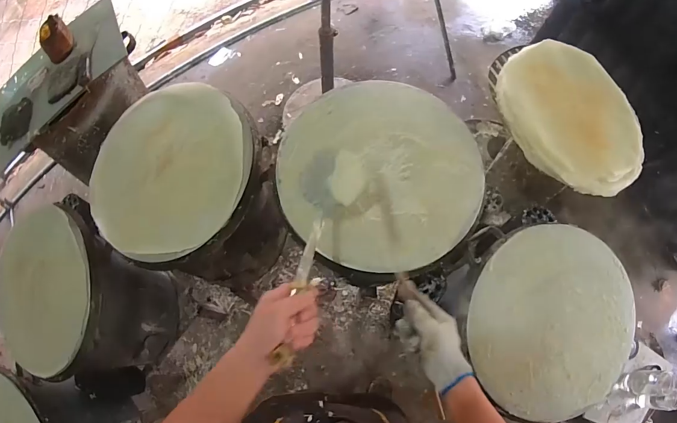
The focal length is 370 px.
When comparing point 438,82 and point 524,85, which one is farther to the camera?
point 438,82

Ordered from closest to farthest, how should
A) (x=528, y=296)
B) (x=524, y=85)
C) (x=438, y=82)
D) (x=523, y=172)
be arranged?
(x=528, y=296), (x=524, y=85), (x=523, y=172), (x=438, y=82)

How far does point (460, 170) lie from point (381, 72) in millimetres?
1309

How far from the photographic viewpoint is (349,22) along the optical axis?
1.887 meters

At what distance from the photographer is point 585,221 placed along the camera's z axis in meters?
1.504

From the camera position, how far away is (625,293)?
0.593 m

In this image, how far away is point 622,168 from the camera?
0.635 metres

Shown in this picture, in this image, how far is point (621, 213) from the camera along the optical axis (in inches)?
55.18

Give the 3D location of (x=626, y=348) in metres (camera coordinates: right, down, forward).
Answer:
(0.591, 0.306, 0.568)

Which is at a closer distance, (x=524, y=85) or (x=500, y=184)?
(x=524, y=85)

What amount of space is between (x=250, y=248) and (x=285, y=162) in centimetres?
29.5

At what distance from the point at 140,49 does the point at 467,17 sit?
2.076m

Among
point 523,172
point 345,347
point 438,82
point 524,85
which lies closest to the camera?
point 524,85

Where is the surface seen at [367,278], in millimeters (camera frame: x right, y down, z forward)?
(50, 120, 657)

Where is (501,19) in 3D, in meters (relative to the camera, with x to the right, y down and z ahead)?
(0.980, -1.222, 1.938)

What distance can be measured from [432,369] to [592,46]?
4.841ft

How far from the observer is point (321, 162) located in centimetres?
59.3

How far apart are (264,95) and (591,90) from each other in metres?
1.429

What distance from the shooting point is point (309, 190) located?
589 millimetres

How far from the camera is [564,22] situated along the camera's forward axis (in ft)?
4.113

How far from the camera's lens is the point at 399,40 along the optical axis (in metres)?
1.874

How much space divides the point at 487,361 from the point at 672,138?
53.47 inches
